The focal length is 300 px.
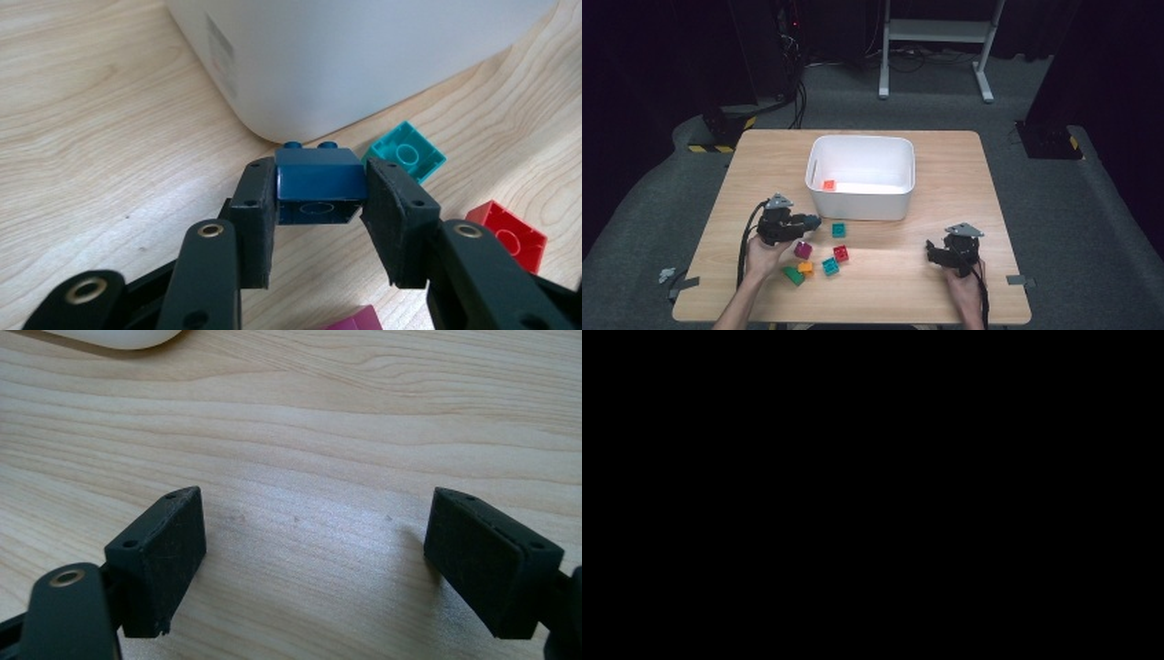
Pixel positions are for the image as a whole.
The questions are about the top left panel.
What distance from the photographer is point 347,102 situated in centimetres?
14.8

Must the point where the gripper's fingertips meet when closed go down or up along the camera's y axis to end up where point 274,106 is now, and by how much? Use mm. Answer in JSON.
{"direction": "up", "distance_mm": 33}

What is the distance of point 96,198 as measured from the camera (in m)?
0.146

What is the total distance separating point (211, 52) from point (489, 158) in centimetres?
18.7

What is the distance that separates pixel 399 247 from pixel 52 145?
0.175m

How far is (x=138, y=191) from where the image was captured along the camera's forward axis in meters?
0.151

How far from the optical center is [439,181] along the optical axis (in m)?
0.183

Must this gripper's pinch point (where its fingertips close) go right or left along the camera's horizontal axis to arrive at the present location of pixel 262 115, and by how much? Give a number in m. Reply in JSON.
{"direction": "left", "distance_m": 0.024}

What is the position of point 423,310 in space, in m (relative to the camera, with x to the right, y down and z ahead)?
(0.066, 0.072, 0.146)

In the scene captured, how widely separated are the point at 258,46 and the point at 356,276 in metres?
0.116

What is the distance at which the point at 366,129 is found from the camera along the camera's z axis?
19.2cm

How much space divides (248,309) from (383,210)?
8.5 centimetres

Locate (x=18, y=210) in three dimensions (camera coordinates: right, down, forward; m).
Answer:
(-0.127, 0.021, 0.138)

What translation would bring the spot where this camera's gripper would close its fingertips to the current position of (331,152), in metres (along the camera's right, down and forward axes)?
(0.005, -0.011, 0.004)

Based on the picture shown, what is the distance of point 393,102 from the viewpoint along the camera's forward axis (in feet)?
0.613

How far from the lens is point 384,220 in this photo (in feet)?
0.274

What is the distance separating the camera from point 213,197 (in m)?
0.156

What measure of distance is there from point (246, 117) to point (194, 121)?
0.040m

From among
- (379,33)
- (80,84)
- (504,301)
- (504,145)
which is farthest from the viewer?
(504,145)

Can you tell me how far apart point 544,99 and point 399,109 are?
132mm

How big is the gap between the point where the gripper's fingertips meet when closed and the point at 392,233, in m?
0.039

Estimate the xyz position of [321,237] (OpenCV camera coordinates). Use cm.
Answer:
(1.7, 3.8, 15.5)

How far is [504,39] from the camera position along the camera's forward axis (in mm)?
208

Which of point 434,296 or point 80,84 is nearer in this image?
point 434,296

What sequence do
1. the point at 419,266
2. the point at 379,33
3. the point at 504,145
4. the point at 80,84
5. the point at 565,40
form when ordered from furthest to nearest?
the point at 565,40
the point at 504,145
the point at 80,84
the point at 379,33
the point at 419,266

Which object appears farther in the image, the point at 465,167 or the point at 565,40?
the point at 565,40
